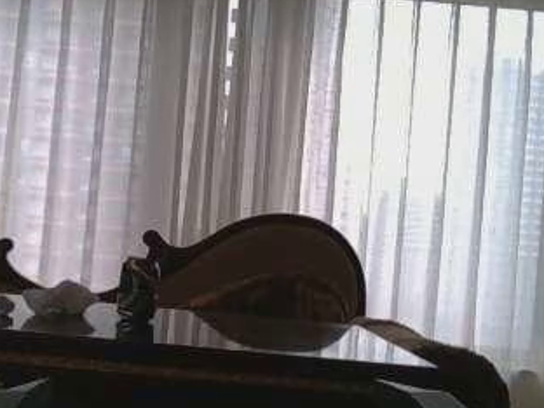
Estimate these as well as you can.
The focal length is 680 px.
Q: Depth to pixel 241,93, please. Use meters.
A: Maybe 3.10 meters.
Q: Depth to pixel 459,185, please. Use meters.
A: Maybe 3.19 meters.
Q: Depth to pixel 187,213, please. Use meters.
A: Maybe 3.02 meters.
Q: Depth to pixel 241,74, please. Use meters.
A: Maybe 3.11 meters.
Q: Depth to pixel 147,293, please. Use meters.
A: Maybe 0.98 meters.
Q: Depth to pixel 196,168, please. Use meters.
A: Maybe 3.04 meters.
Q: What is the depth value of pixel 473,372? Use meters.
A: 1.65 meters.
